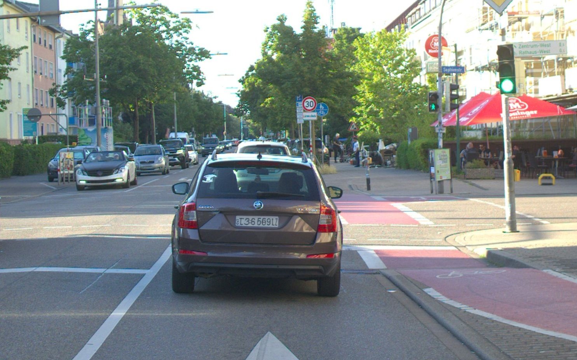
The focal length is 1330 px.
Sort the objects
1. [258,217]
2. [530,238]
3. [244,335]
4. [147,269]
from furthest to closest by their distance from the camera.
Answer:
[530,238] → [147,269] → [258,217] → [244,335]

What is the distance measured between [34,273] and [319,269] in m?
4.60

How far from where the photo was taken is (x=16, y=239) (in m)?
21.6

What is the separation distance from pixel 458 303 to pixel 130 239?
878cm

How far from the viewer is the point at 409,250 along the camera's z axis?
1955 centimetres

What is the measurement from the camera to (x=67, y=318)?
11631 millimetres

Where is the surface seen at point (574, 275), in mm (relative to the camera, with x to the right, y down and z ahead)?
(3148, 1044, 14673)

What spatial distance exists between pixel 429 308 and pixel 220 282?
2107 mm

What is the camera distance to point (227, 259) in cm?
1244

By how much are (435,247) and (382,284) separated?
481 centimetres

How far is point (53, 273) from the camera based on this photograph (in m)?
15.6

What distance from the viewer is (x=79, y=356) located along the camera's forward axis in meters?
9.74

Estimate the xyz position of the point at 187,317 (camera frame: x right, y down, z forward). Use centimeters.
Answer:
(-91, 122, 1195)

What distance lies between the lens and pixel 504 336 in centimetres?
1062

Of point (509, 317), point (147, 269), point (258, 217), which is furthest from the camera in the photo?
point (147, 269)

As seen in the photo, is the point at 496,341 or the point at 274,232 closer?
the point at 496,341

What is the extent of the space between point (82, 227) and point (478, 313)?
42.4 ft

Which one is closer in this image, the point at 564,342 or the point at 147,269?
the point at 564,342

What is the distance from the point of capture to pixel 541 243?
790 inches

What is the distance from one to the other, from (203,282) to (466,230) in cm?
1090

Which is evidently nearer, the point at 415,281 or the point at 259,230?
the point at 259,230

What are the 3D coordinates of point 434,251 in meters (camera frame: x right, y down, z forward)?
(2.14, 1.04, 19.63)

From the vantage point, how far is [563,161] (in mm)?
47911
